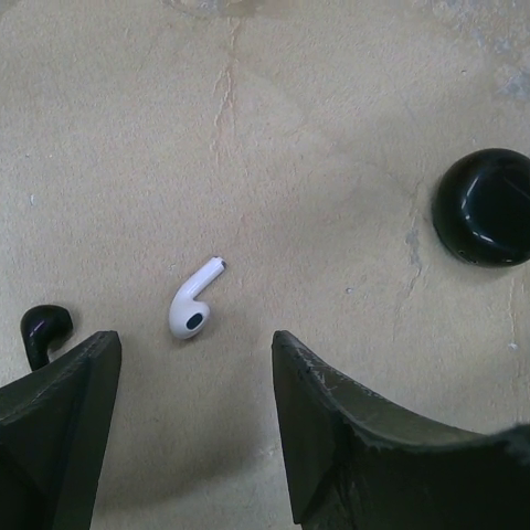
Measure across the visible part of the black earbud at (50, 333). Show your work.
True size ≈ 1.6 cm
Opposite edges: (23, 341), (72, 328)
Apparent size = √((72 - 23)² + (341 - 328)²) = 51 px
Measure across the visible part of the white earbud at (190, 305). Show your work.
True size ≈ 3.0 cm
Opposite edges: (180, 339), (205, 263)
Apparent size = √((205 - 180)² + (339 - 263)²) = 80 px
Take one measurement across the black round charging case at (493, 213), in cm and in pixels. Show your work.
True size ≈ 4.8 cm
Opposite edges: (493, 148), (493, 265)
Apparent size = 265 - 148 = 117 px
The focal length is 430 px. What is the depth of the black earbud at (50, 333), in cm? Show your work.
Distance from the camera = focal length × true size / apparent size = 430 × 1.6 / 51 = 13.5 cm
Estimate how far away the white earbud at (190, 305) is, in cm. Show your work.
Distance from the camera = focal length × true size / apparent size = 430 × 3.0 / 80 = 16.1 cm
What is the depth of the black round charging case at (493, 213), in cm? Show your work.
Distance from the camera = focal length × true size / apparent size = 430 × 4.8 / 117 = 17.6 cm
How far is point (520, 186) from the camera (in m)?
0.169
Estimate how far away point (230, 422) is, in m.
0.159
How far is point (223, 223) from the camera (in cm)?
16.6
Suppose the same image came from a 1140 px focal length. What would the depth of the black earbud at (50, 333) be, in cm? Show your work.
Distance from the camera = focal length × true size / apparent size = 1140 × 1.6 / 51 = 35.8 cm
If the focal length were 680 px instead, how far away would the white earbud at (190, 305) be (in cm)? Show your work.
Distance from the camera = focal length × true size / apparent size = 680 × 3.0 / 80 = 25.5 cm
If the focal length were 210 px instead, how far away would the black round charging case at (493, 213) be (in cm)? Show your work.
Distance from the camera = focal length × true size / apparent size = 210 × 4.8 / 117 = 8.6 cm
